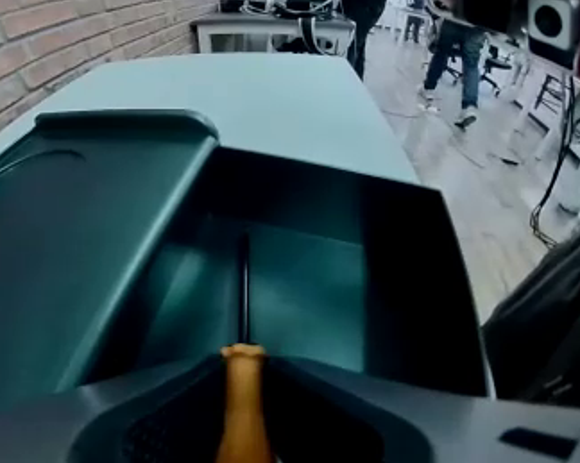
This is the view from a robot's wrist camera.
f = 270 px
Q1. is the screwdriver nearer to camera compared to the surface at x=366, y=11
A1. Yes

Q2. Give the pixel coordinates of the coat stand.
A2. I don't see any coat stand in this image.

